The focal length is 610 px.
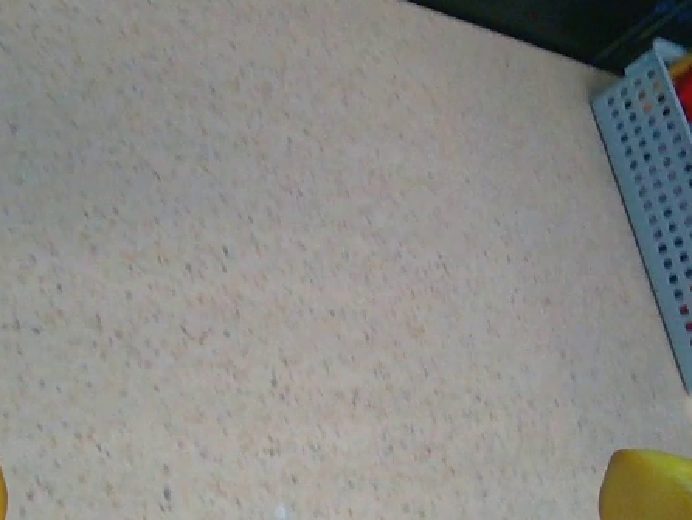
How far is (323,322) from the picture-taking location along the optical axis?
38.1cm

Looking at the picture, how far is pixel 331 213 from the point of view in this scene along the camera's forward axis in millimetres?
418

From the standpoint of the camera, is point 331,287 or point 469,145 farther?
point 469,145

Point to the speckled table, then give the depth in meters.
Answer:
(261,197), 0.392 meters

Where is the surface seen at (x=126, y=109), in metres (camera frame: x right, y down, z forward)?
(-0.136, -0.094, 0.364)

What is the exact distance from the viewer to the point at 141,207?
1.132 feet

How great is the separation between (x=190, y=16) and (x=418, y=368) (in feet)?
0.96

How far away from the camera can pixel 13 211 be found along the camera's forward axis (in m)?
0.30

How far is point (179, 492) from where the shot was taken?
0.30m

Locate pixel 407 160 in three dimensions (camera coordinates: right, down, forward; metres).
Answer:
(0.047, -0.077, 0.477)

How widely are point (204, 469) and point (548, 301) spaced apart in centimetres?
31.3

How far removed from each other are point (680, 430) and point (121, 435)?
0.46 meters

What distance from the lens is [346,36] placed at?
49.6cm

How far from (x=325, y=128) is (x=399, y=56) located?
0.12 m

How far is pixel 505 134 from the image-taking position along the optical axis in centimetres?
55.7

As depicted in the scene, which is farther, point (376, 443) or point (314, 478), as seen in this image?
point (376, 443)

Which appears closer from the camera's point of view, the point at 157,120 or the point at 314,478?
the point at 314,478

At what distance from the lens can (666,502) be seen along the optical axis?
82mm
